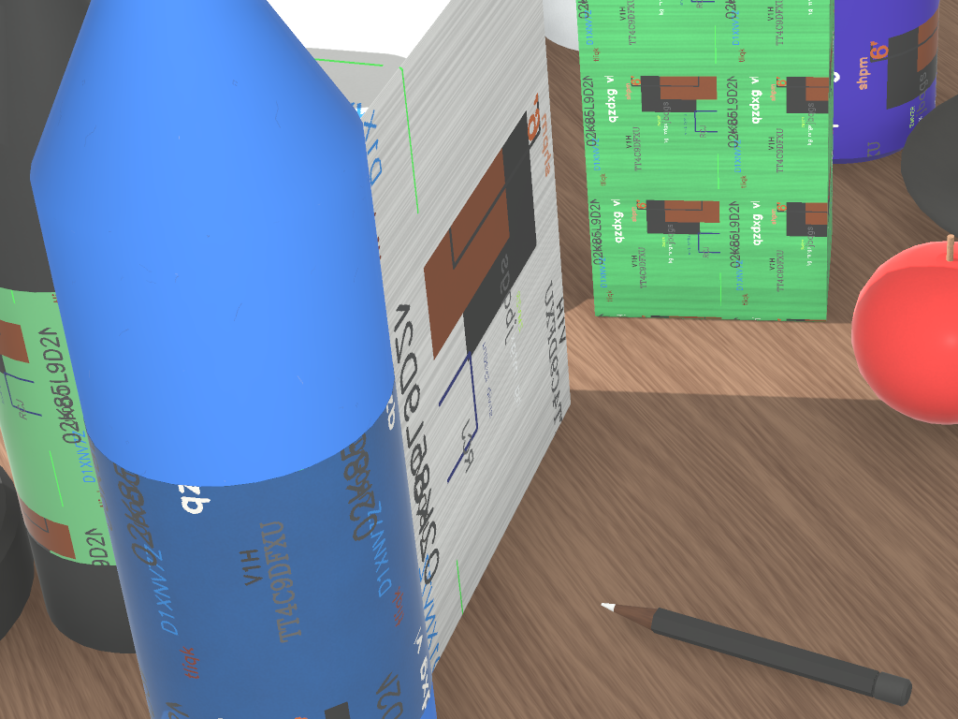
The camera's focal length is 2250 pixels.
(1) Report the depth difference of the pencil located at (770, 652) with respect to the surface at (230, 252). Give it in inches.
Solution: ~7.3 inches
(2) Report the depth value at the surface at (78, 494). Give it in inches.
Solution: ~29.1 inches
(3) Could you check which is nearer to the camera, the surface at (685, 357) or the surface at (572, 84)?
Solution: the surface at (685, 357)
(4) How far away does the surface at (798, 171) sit from the point where this was shot in inches?
Solution: ~34.3 inches
(5) What depth would a depth sensor at the camera report for the surface at (864, 323) in inches?
Solution: ~32.6 inches
(6) Distance of the surface at (543, 269) from the lens in inches?
Solution: ~32.2 inches
(7) How far apart are the surface at (572, 84) and the pencil located at (770, 652) in real space, point to point in inches?
Solution: ~16.6 inches
(8) how far between the surface at (685, 357) and the surface at (78, 494)
Give it in inches.
Solution: ~10.6 inches
